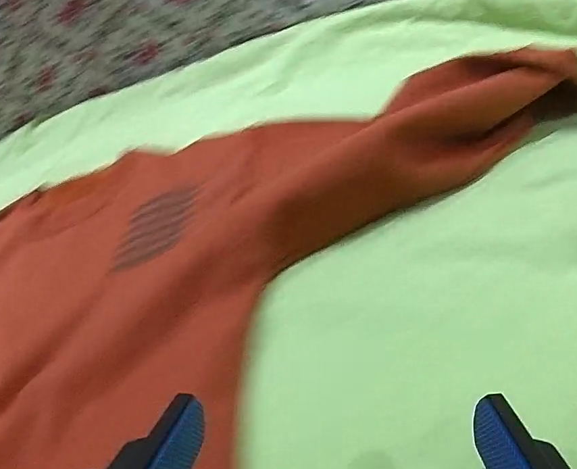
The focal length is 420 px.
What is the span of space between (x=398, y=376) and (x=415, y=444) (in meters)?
0.033

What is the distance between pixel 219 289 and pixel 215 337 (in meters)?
0.030

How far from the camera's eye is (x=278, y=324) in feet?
0.705

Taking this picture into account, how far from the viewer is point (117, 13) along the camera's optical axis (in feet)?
1.555

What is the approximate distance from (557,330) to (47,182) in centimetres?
53.4

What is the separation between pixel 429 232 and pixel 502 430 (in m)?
0.157

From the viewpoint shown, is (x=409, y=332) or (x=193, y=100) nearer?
(x=409, y=332)

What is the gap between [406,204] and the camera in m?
0.250

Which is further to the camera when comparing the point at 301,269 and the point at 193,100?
the point at 193,100

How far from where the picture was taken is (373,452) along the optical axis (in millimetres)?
147

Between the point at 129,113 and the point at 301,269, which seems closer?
the point at 301,269

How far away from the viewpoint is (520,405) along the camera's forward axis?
0.140 m

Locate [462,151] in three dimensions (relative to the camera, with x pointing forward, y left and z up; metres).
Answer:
(0.259, -0.114, 0.058)

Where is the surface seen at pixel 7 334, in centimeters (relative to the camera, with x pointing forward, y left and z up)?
(28.2, 23.5, -7.1)

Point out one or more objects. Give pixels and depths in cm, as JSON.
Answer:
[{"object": "sweater", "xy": [72, 316], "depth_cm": 26.9}]

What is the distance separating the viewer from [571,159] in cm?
24.5

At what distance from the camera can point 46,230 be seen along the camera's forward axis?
1.268 feet

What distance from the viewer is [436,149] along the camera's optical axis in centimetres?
25.3
